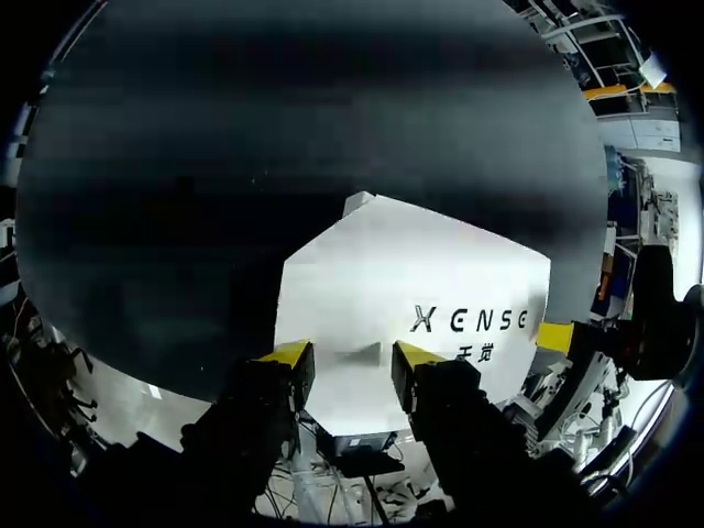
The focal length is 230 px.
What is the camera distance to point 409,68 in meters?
0.14

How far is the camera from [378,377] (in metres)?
0.12

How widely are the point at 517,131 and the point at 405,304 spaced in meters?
0.23

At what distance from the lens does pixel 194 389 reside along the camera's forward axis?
0.452 ft

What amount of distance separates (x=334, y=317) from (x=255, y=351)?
0.256 ft

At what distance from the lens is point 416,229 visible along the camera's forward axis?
0.12 metres

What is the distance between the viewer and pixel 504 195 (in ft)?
0.60

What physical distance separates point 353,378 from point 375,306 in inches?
1.77

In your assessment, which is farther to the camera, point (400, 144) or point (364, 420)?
point (400, 144)

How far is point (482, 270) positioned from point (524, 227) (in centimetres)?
12.3

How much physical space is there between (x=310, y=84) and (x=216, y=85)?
0.07 meters

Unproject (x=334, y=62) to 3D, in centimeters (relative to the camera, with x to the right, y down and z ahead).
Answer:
(-1.4, -14.4, 12.5)

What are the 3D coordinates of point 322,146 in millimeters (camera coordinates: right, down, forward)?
(-20, -72, 136)

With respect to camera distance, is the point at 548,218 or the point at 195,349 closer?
the point at 195,349

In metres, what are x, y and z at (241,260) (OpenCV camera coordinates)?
(-0.071, 0.001, 0.135)

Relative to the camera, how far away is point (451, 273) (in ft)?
0.42

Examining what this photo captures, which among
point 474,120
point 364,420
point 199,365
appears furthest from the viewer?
point 474,120

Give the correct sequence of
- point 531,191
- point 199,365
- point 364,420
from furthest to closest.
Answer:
1. point 531,191
2. point 199,365
3. point 364,420

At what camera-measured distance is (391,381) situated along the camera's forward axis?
124 mm

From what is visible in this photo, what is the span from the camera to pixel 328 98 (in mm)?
130

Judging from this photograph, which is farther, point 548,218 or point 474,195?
point 548,218

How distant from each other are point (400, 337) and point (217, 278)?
0.394ft

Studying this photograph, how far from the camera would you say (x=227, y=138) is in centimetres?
11.8
